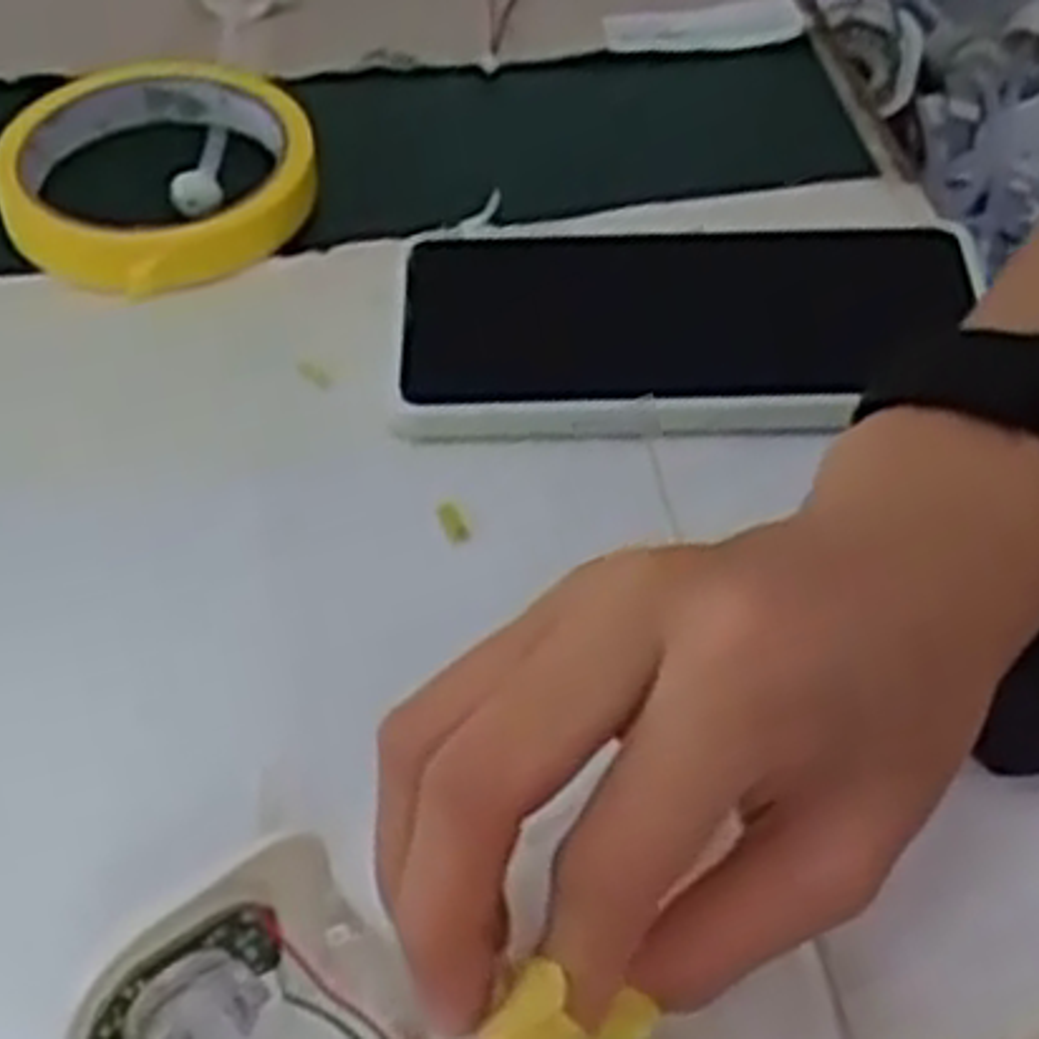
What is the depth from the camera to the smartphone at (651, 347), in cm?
47.8
